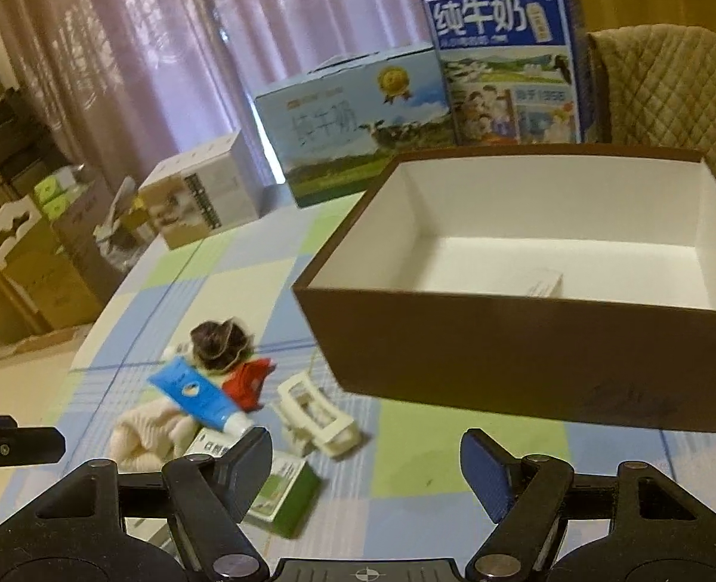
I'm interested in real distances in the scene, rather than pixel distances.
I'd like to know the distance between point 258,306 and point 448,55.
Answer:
around 473 millimetres
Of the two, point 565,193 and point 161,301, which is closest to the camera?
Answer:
point 565,193
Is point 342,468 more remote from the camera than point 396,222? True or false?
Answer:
false
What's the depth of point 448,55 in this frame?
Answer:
around 619 millimetres
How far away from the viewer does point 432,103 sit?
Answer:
around 623 millimetres
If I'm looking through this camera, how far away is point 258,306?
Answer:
around 544 millimetres
